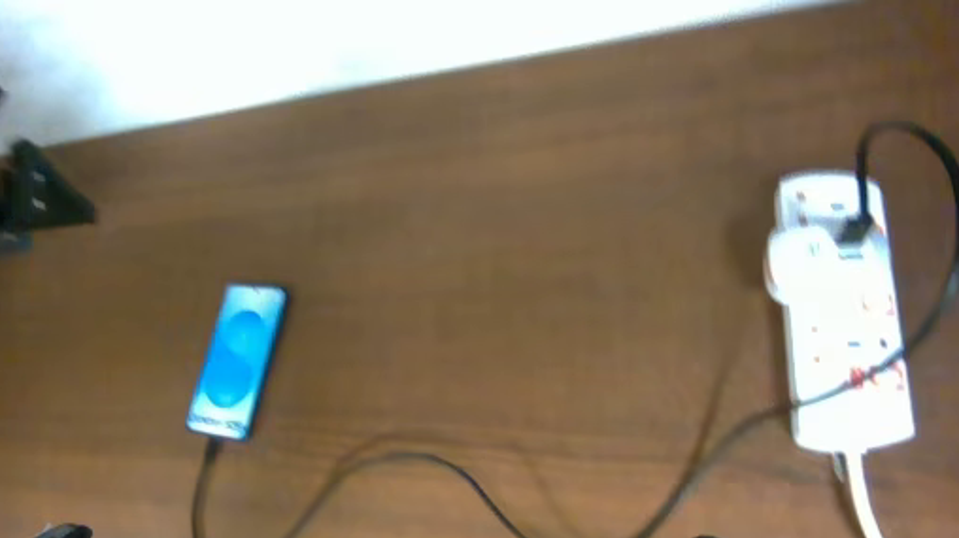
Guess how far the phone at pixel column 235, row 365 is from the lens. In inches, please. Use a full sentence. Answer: The distance between the lens and the phone at pixel column 235, row 365 is 24.1 inches.
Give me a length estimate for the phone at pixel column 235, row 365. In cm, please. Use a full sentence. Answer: The length of the phone at pixel column 235, row 365 is about 15.7 centimeters.
